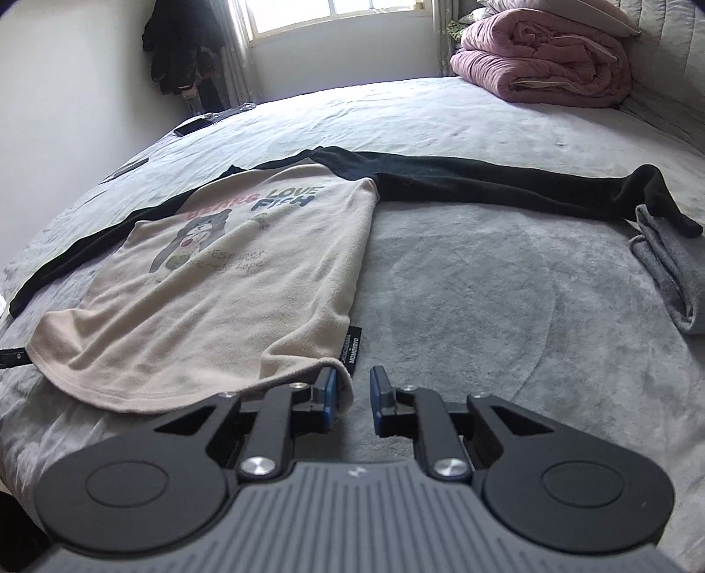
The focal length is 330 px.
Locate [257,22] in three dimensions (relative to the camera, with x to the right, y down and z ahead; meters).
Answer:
(-0.799, -2.234, 1.935)

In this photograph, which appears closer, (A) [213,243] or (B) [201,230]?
(A) [213,243]

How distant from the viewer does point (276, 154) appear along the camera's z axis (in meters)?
0.584

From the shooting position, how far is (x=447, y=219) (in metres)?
0.304

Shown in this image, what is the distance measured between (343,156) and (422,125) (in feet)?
0.767

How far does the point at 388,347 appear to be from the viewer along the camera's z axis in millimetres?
210

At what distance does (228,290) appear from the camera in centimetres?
27.5

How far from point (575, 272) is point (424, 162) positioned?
263mm

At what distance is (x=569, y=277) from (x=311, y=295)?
20.8 centimetres

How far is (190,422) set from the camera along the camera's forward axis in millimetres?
72

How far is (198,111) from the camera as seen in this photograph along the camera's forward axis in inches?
86.42

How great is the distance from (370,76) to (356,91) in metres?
1.247

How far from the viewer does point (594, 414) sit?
0.141m

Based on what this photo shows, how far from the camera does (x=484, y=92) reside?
2.830ft

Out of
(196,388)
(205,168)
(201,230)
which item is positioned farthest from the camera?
(205,168)

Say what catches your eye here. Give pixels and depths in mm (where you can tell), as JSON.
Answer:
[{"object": "black side label", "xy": [352, 347], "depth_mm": 212}, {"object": "folded grey cloth", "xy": [669, 273]}]

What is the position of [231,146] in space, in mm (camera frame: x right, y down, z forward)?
(-314, -375, 742)

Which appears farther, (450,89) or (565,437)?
(450,89)
